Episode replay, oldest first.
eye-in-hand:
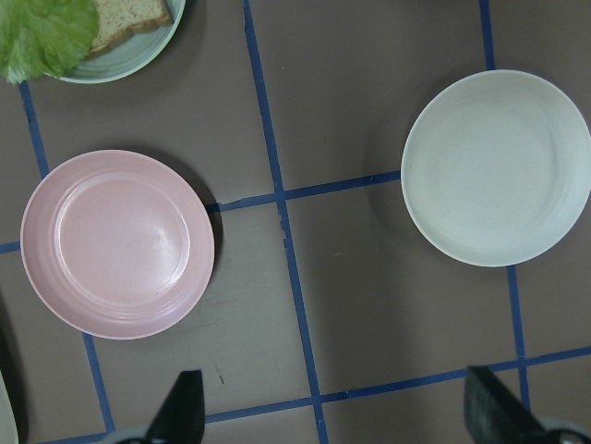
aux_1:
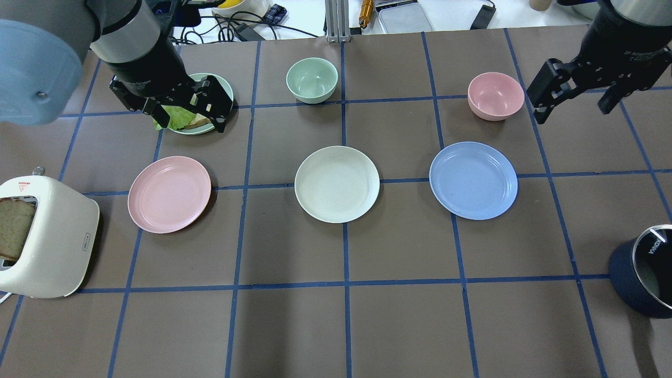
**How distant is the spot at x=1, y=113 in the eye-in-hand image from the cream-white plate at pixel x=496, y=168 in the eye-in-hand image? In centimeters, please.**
53.3

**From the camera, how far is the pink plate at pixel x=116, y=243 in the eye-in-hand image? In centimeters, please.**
47.2

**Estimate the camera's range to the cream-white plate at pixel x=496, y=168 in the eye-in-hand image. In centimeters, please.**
46.3

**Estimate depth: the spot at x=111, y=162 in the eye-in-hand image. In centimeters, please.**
45.1

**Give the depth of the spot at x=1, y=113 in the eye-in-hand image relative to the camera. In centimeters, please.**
45.4

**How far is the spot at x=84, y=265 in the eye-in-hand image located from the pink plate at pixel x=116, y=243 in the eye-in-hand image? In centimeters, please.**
4.3

